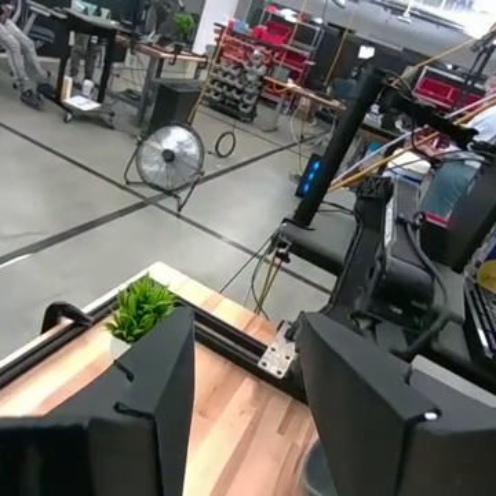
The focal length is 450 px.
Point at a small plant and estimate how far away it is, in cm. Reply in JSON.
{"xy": [146, 301], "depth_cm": 67.8}
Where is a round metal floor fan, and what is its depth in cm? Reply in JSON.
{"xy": [168, 156], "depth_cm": 338.1}
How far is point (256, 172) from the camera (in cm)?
482.3
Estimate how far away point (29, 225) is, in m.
2.616
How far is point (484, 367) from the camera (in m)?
0.940
